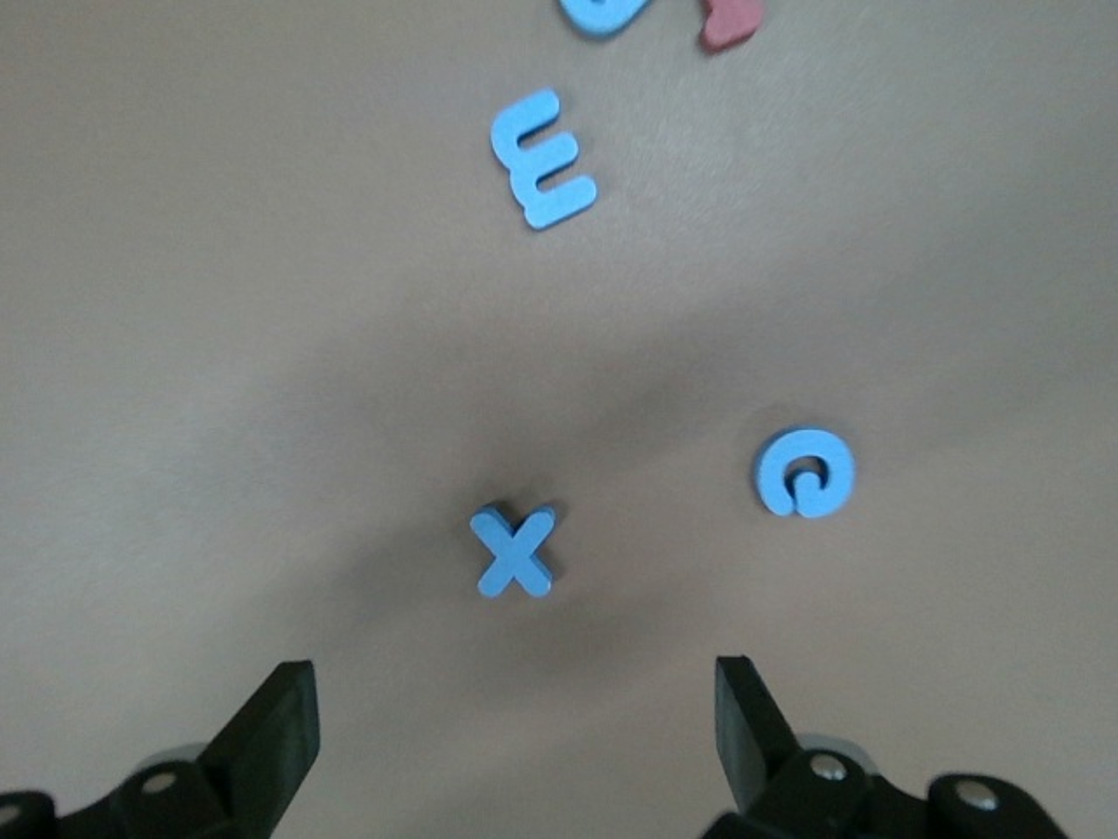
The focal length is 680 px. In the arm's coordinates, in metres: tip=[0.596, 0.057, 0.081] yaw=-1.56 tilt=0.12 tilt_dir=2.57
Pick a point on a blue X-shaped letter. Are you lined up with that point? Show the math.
Blue X-shaped letter: pixel (517, 563)
Where the gripper would land: (543, 547)
Error right in the picture ≈ -0.009 m
Error up in the picture ≈ -0.006 m
Picture right, in the arm's axes = (cos(yaw), sin(yaw)) = (cos(-1.56), sin(-1.56)) = (0.011, -1.000)
Picture up, in the arm's axes = (-sin(yaw), cos(yaw)) = (1.000, 0.011)
Move = error right × picture right + error up × picture up = -0.009 × (0.011, -1.000) + (-0.006) × (1.000, 0.011) = (-0.006, 0.009) m
Goal = tip + move = (0.596, 0.057) + (-0.006, 0.009) = (0.590, 0.066) m
Distance to move = √((-0.006)² + 0.009²) = 0.011 m
Lined up (within 0.02 m)? 0.011 < 0.02, so yes
